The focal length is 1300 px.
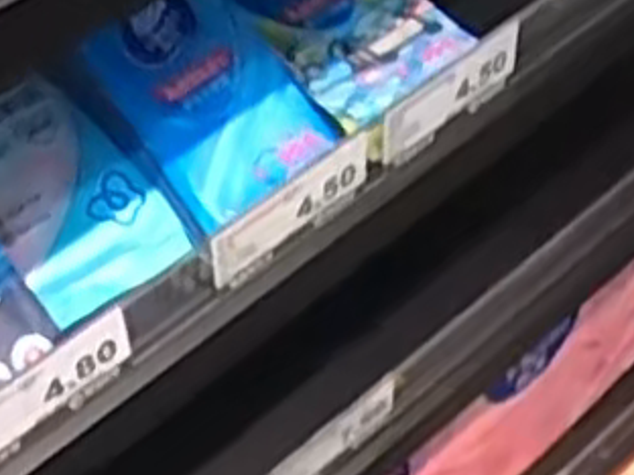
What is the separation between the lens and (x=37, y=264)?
1.780 feet

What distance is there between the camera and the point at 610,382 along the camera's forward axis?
1143 mm

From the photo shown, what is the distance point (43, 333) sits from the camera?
1.703ft

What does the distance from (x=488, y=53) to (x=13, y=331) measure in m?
0.26

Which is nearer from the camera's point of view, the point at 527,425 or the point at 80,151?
the point at 80,151

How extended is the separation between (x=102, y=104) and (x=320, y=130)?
0.324 feet

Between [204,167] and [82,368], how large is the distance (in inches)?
4.19

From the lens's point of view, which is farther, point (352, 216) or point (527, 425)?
point (527, 425)

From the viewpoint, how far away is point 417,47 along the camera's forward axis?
2.037ft

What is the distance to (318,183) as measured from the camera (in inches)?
22.44

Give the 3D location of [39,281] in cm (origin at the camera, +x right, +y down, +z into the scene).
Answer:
(-11.7, 1.8, 54.3)

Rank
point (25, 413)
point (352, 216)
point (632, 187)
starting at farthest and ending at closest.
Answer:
1. point (632, 187)
2. point (352, 216)
3. point (25, 413)

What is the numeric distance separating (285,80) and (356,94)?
0.04m

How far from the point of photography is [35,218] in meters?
0.55

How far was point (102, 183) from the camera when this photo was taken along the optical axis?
1.837 ft

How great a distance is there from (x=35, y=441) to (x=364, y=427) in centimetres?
25.7

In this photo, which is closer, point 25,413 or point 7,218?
point 25,413

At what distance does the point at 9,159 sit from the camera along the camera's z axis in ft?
1.84

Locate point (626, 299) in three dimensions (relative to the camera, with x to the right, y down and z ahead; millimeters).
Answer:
(244, 49, 1048)

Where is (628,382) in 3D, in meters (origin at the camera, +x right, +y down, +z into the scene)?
(0.270, 0.126, 1.150)

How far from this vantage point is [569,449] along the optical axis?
1113 mm

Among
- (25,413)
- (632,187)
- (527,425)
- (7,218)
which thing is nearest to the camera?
(25,413)

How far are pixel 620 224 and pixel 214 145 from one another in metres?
0.36
